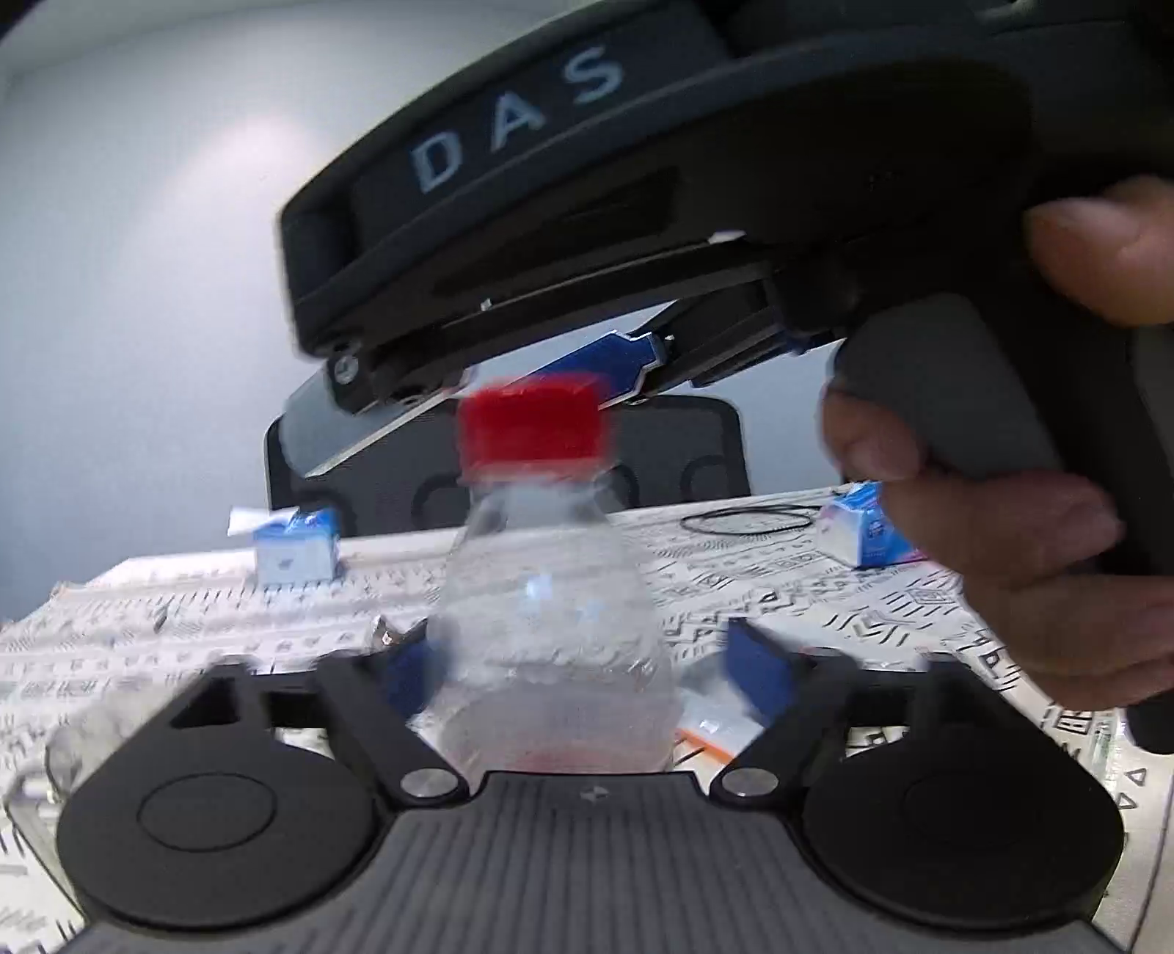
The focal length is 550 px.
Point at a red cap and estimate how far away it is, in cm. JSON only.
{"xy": [540, 425], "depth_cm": 12.3}
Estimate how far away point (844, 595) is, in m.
0.49
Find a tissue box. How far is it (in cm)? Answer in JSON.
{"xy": [299, 548], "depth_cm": 61.0}
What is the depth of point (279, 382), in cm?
147.7
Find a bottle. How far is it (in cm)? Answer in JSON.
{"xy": [544, 630], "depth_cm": 10.7}
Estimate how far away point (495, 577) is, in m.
0.12
